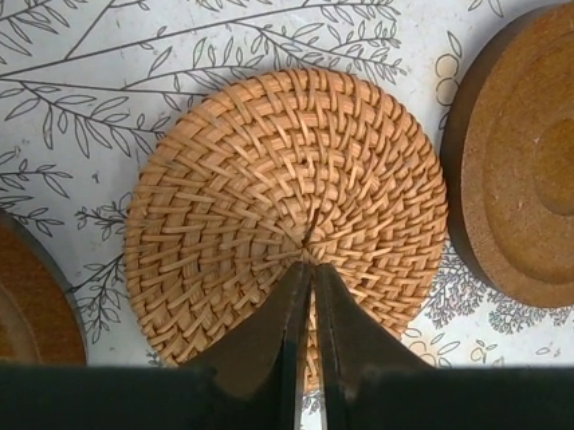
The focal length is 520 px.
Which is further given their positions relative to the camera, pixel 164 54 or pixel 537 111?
pixel 537 111

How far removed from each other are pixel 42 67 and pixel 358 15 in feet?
0.28

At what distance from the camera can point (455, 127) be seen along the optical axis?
16.1 centimetres

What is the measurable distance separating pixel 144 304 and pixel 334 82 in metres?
0.08

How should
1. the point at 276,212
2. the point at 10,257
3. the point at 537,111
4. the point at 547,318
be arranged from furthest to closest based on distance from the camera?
the point at 547,318, the point at 537,111, the point at 276,212, the point at 10,257

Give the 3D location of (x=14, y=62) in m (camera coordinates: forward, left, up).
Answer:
(0.121, 0.062, 0.035)

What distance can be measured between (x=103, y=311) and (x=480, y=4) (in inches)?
5.71

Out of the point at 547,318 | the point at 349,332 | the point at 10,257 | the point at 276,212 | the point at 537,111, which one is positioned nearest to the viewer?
the point at 349,332

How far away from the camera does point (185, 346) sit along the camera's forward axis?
0.14m

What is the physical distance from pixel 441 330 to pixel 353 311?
0.311 ft

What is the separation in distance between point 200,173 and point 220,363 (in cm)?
6.6

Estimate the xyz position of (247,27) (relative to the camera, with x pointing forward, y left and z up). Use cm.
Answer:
(13.7, 1.0, 5.0)

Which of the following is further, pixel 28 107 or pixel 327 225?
pixel 327 225

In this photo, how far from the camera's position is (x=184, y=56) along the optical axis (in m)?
0.13

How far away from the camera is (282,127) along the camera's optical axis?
14.0 cm

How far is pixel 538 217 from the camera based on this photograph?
179 millimetres

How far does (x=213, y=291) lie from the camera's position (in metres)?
0.14

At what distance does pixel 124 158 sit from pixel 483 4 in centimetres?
12.0

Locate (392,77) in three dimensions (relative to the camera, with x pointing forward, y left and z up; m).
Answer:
(0.155, -0.032, 0.042)

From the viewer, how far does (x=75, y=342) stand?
126mm

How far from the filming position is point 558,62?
6.55 inches

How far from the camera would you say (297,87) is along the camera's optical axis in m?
0.14

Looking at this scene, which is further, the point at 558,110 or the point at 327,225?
the point at 558,110
